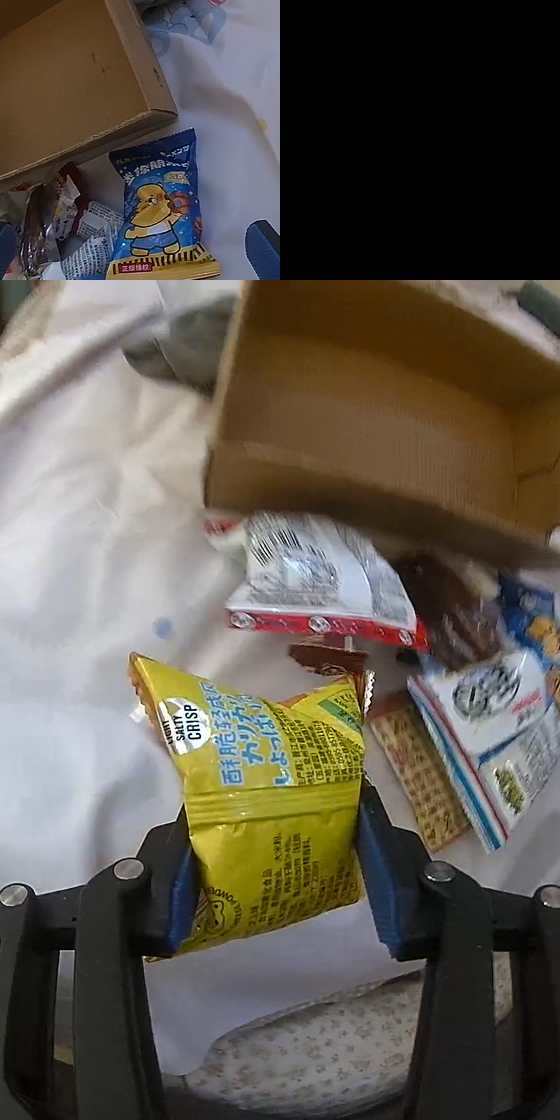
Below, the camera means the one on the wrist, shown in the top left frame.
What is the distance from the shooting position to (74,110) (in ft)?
0.908

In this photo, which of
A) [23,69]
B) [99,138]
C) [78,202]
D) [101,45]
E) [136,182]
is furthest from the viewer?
[23,69]

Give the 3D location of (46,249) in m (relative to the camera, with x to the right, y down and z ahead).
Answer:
(-0.069, 0.081, 0.189)

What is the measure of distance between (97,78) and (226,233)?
0.186m

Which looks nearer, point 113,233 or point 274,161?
point 274,161

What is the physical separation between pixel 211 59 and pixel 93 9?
0.442 feet

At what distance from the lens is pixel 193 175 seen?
0.204m

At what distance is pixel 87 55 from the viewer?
0.275m

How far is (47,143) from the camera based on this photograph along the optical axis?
11.17 inches

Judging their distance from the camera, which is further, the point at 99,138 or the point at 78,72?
the point at 78,72

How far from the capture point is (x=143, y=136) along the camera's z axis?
0.793 ft

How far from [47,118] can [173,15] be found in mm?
177

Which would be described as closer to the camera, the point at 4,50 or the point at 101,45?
the point at 101,45

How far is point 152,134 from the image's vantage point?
0.792 feet

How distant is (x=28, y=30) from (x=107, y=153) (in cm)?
18.0

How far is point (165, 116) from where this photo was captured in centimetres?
20.1

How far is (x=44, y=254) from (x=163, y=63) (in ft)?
0.657

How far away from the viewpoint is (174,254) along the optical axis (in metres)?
0.170

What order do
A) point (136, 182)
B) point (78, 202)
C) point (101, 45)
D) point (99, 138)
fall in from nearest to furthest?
point (99, 138), point (136, 182), point (78, 202), point (101, 45)

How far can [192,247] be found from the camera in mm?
170

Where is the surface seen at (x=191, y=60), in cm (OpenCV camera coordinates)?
(4.8, -7.3, 24.7)

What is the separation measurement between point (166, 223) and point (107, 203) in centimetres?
7.4

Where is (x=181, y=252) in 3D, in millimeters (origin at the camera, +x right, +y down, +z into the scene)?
(28, 72, 169)
